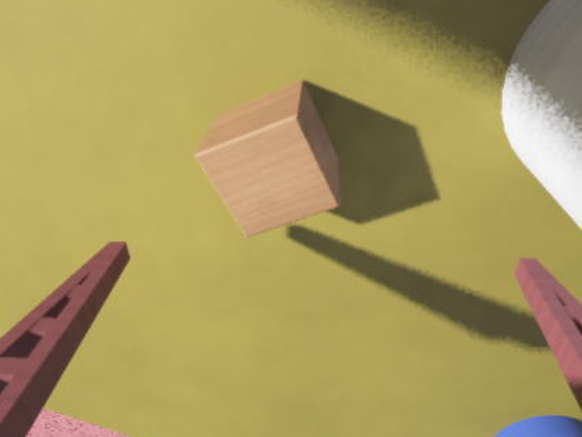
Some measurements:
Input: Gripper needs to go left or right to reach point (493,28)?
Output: right
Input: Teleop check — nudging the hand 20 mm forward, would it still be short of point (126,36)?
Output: yep
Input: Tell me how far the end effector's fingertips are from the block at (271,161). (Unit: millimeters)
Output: 28
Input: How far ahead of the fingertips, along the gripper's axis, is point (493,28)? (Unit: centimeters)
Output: 4
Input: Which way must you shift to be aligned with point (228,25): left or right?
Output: left
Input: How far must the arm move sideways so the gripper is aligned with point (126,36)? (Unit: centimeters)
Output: 5 left
